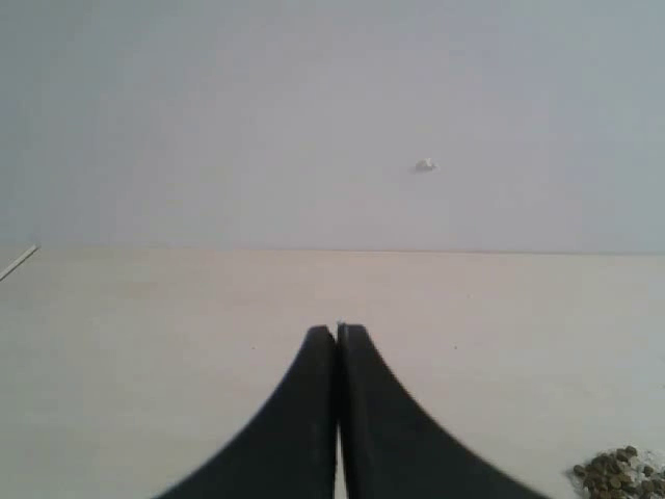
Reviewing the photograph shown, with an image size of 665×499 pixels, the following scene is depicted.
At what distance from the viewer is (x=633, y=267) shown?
68.4 cm

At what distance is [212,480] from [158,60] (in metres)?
0.587

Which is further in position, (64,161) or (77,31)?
(64,161)

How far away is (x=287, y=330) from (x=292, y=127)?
9.56 inches

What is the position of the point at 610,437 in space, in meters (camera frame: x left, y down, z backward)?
(-0.221, 0.166, -0.408)

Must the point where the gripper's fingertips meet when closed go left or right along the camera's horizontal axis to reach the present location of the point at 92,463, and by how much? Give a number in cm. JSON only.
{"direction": "left", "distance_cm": 17.3}

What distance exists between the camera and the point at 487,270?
2.183 ft

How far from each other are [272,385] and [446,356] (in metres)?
0.170

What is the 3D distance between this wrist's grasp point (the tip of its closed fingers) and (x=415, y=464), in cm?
5.5

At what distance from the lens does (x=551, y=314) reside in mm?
571

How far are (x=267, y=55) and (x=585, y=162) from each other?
16.16 inches

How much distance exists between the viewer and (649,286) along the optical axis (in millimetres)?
637

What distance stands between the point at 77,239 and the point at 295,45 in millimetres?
389

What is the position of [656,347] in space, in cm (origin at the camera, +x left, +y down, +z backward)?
(-32.7, 12.2, -51.9)

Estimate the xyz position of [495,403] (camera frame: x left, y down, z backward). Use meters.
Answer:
(-0.140, 0.151, -0.438)

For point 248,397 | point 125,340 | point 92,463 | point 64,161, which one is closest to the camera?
point 92,463

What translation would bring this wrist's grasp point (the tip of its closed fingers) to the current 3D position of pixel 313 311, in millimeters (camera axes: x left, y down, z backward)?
(21, 62, -445)

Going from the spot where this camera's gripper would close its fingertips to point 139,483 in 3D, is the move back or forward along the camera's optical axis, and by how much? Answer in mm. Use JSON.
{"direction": "forward", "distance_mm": 237}

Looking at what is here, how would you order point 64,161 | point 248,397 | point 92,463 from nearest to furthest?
point 92,463 → point 248,397 → point 64,161

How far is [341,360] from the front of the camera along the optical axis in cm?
9.8

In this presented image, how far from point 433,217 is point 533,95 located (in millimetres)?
190

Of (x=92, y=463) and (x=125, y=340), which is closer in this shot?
(x=92, y=463)

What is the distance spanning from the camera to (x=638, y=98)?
60.6 centimetres

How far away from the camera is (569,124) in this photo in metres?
0.620

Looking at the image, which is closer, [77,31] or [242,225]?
[77,31]

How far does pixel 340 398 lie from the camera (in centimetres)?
9.7

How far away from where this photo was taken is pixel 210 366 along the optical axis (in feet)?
1.555
